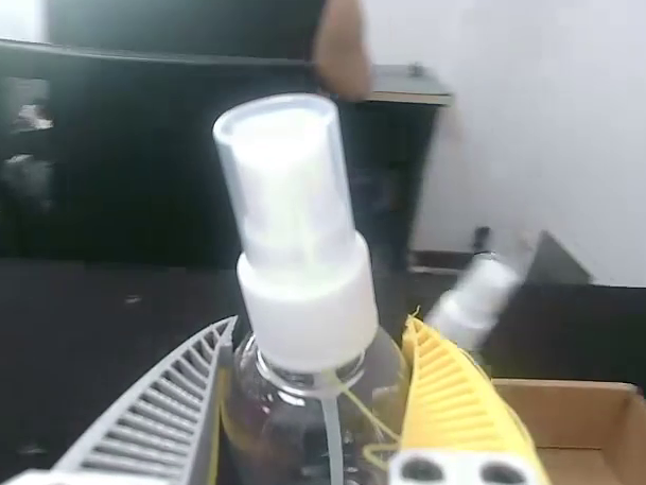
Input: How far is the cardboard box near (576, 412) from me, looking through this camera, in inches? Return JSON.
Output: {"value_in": 12.7}
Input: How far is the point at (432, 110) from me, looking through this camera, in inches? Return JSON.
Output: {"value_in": 56.0}
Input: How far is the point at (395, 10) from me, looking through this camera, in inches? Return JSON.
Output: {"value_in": 64.0}
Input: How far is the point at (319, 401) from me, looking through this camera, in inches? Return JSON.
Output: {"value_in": 3.8}
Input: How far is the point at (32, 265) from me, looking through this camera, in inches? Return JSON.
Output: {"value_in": 18.5}
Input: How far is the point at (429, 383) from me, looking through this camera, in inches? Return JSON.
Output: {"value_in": 4.1}
